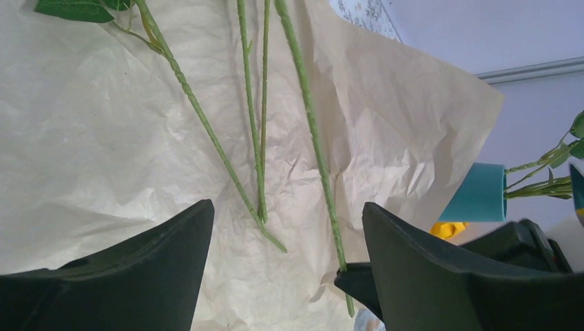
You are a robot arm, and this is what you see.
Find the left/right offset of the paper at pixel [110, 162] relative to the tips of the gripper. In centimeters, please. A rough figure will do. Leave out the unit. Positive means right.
-13
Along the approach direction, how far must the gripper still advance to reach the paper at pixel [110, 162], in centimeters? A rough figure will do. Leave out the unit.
5
